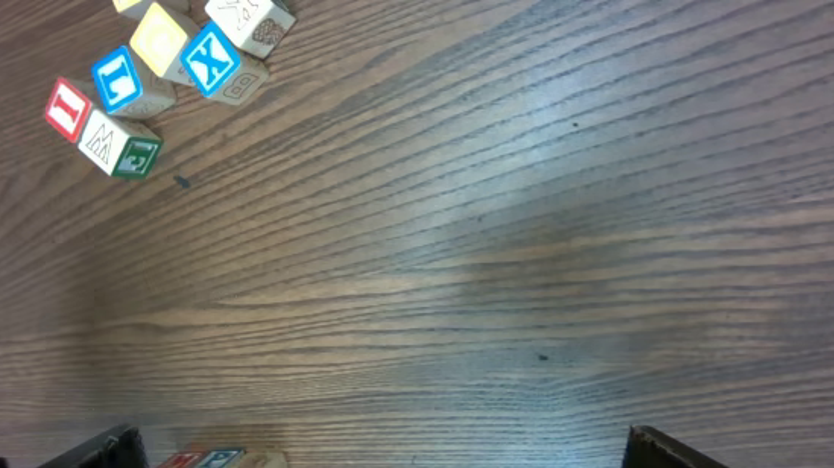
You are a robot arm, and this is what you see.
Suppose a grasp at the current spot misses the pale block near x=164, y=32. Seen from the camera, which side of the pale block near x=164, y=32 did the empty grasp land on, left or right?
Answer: right
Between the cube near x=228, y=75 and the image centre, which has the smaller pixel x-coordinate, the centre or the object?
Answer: the object
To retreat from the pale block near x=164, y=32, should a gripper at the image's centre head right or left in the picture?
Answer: right
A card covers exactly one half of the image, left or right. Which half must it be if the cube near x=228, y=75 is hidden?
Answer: left
